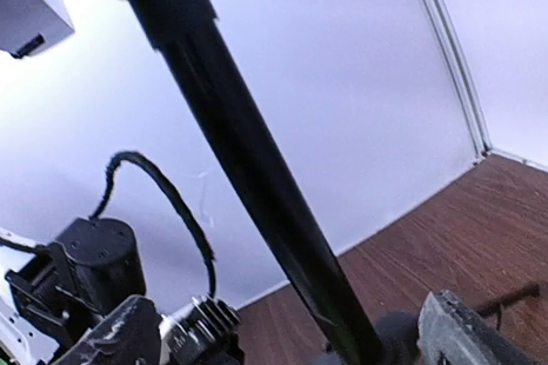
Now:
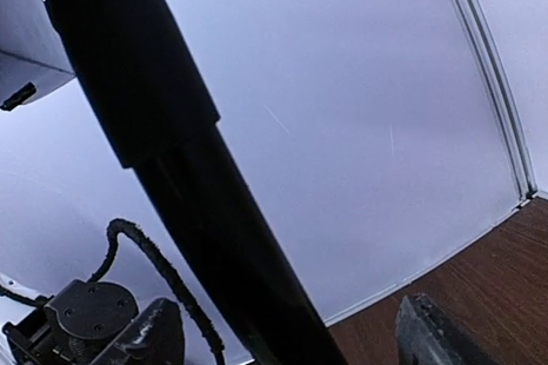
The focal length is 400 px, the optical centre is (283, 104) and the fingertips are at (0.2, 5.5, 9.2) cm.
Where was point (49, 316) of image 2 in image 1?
[54, 252]
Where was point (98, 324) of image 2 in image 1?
[102, 251]
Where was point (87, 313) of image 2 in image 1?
[91, 244]
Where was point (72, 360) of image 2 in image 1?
[75, 295]
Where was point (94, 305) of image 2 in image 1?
[97, 237]
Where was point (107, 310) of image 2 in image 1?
[109, 240]
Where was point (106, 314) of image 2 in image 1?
[108, 243]
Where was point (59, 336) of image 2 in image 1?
[64, 270]
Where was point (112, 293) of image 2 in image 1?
[111, 227]
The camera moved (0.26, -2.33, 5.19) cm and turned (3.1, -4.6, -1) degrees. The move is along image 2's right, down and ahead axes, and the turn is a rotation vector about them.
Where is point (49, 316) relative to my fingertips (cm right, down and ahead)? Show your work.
Match in image 1: (54, 252)
Lens distortion: too large to triangulate
Estimated depth ≈ 21.7 cm
Right of the camera ≈ -16.1 cm
Down from the camera ≈ 14.6 cm
Offset = (right, down, depth) − fingertips = (-16.1, 14.6, 21.7) − (0.2, 5.5, 9.2) = (-16.3, 9.1, 12.5) cm
Would closing now pinch that exact spot? no
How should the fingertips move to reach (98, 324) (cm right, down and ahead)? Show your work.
Match in image 1: (102, 251)
Lens distortion: too large to triangulate
Estimated depth ≈ 21.2 cm
Right of the camera ≈ -11.9 cm
Down from the camera ≈ 14.2 cm
Offset = (right, down, depth) − fingertips = (-11.9, 14.2, 21.2) − (0.2, 5.5, 9.2) = (-12.1, 8.7, 12.0) cm
Would closing now pinch that exact spot? no
